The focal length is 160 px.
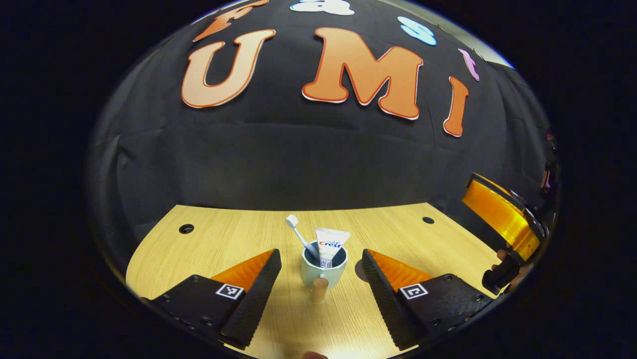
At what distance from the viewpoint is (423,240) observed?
42.3 centimetres

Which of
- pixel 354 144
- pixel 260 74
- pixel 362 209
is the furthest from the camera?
pixel 362 209

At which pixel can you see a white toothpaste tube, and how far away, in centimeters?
(329, 245), 21.3 centimeters

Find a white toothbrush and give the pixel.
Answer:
(300,236)

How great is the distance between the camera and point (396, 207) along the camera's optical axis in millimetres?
630

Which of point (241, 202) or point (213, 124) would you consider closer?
point (213, 124)

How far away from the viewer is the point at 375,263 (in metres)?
0.111

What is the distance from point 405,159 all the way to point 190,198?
845 millimetres

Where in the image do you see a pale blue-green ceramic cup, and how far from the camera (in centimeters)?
(324, 270), 21.4 centimeters

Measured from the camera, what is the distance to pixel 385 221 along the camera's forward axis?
0.540 metres

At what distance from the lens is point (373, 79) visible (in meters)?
0.347

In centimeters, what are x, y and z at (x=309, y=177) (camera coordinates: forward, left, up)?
(49.9, 3.0, 2.3)

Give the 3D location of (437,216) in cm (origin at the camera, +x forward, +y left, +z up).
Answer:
(57.4, -54.6, -17.1)

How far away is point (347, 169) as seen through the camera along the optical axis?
0.501 metres

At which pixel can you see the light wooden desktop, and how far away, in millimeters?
[223, 235], 400 millimeters

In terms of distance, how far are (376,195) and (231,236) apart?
0.530m

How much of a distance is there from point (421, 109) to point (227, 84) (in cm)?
62.6

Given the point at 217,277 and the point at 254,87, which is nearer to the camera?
the point at 217,277

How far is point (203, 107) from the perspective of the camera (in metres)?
0.331

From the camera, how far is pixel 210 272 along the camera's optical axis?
9.95 inches

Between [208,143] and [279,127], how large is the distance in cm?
23.8
